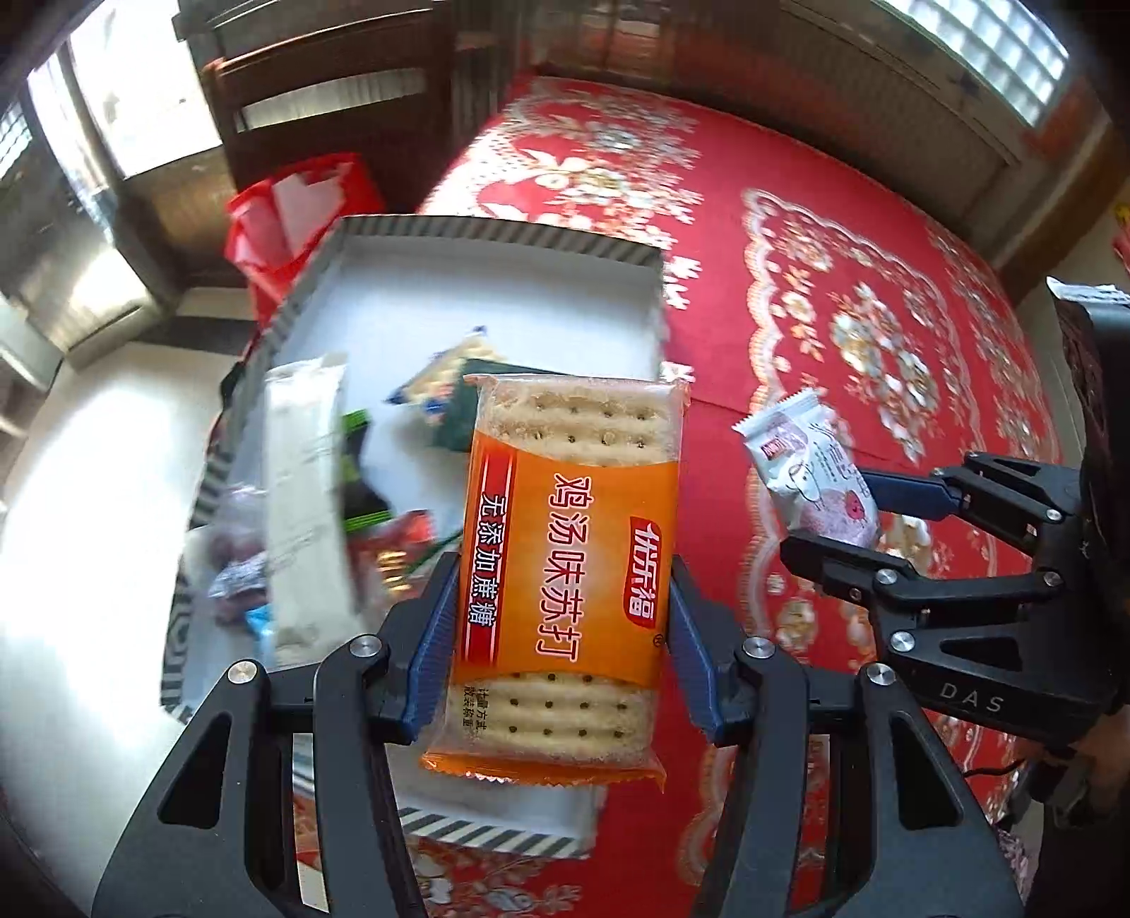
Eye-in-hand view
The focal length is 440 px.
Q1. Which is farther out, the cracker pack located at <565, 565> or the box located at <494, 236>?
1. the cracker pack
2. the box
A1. 2

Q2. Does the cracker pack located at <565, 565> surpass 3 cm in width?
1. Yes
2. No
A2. 1

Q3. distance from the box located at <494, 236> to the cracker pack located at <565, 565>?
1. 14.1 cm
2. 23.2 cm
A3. 2

